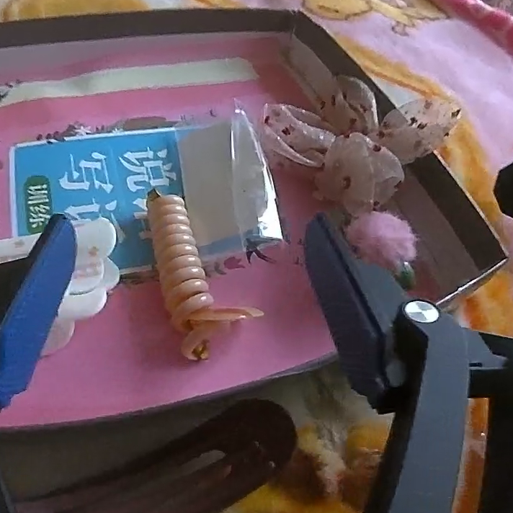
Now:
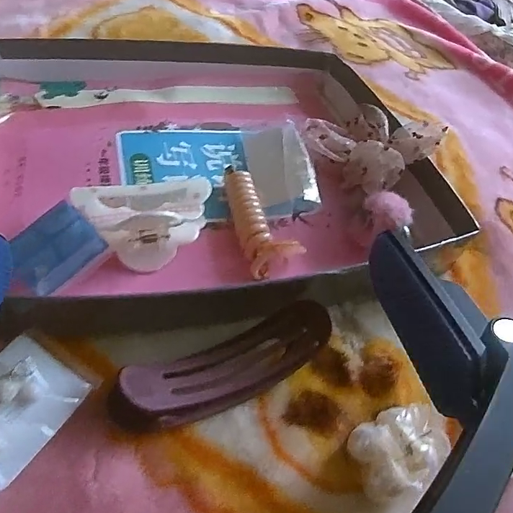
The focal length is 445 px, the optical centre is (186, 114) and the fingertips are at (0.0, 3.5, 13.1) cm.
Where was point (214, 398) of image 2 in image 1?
out of view
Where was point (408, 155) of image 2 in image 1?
[406, 153]
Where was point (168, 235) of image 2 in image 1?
[57, 311]
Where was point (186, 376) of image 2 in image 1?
out of view
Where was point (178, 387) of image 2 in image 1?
out of view
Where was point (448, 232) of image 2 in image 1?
[470, 265]
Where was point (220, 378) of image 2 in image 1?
[137, 512]
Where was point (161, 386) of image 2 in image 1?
out of view
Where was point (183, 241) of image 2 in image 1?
[81, 314]
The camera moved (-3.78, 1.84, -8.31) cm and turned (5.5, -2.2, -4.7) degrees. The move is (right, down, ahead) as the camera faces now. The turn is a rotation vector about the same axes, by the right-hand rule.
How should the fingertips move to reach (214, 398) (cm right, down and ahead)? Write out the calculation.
Same point in image 1: out of view, so can't triangulate
Depth ≈ 15.9 cm
Right of the camera ≈ 1.2 cm
Down from the camera ≈ 11.9 cm
From the fingertips = (right, down, depth) − fingertips = (1.2, 11.9, 15.9) − (0.0, 3.5, 13.1) = (1.2, 8.4, 2.8) cm
Is that point where the fingertips would close? no
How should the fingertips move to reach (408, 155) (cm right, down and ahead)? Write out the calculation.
Same point in image 1: (406, 153)
Lens distortion: significant, but it mostly cancels in the depth
Corrected for the turn = (406, 153) rotated by (-5.5, 2.2, 4.7) degrees = (425, 217)
Shift in y = 217 − 155 = 62 px
Pixels from centre = 217 − 114 = 103 px
Depth = (focal length × move down − pixels from centre × move ahead) / shift = (445 × 1.84 − 103 × (-8.31)) / 62 = (818.8 − (-855.93)) / 62 = 1674.73 / 62 = 27.0 cm
Right of the camera ≈ 14.8 cm
Down from the camera ≈ 2.7 cm
From the fingertips = (right, down, depth) − fingertips = (14.8, 2.7, 27.0) − (0.0, 3.5, 13.1) = (14.8, -0.8, 13.9) cm
Is that point where the fingertips would close? no
